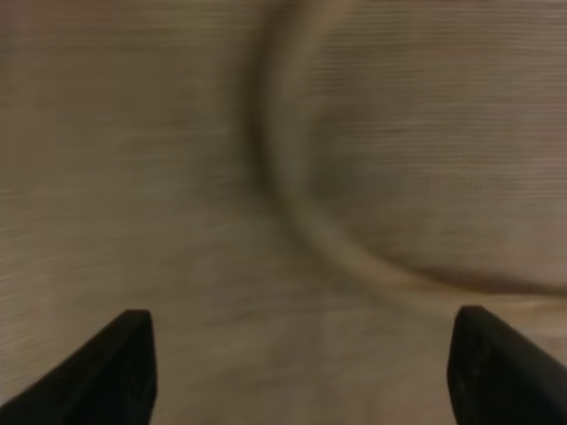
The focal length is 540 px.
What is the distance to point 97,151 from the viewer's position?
0.758 feet

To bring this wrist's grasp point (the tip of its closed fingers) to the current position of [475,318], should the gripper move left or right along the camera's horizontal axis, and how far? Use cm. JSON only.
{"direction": "right", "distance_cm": 3.6}

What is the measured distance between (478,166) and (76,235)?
0.18m

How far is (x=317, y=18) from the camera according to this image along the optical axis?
0.22 meters

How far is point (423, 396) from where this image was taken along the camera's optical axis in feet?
0.88

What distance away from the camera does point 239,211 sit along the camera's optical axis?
9.43 inches

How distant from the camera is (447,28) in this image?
228 mm

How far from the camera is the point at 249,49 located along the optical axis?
225 mm

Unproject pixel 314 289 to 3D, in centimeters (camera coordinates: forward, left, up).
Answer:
(25.0, -1.2, -3.5)

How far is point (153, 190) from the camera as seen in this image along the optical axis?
23.5 centimetres

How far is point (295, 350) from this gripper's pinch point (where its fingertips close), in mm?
137

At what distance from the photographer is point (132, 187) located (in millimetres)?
234

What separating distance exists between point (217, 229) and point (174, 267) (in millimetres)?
26

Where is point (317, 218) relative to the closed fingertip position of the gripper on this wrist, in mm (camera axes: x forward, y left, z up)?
(118, -10, 29)

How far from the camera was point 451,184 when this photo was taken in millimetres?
242

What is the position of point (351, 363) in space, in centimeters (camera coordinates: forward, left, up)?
(25.9, -3.0, -7.1)

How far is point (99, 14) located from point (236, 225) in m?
0.10

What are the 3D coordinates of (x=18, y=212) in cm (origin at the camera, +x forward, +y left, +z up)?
(23.2, 11.6, 0.1)

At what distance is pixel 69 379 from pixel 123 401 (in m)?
0.02

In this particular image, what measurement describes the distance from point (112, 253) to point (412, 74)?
0.499ft

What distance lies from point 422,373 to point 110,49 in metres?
0.21

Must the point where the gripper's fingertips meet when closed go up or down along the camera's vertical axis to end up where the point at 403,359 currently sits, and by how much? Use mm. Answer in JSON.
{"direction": "down", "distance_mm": 39}
